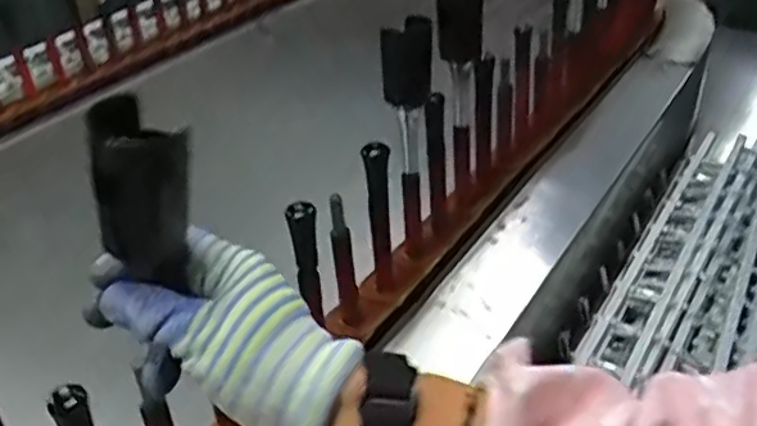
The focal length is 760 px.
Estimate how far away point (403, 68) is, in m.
0.62
